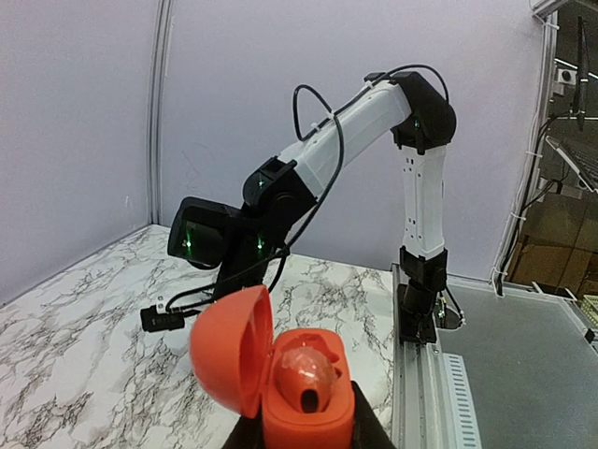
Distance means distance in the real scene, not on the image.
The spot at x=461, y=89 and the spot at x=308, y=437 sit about 76.9 cm from each other.
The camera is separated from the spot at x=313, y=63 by 69.0 cm.
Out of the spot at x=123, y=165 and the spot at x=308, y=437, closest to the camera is the spot at x=308, y=437.
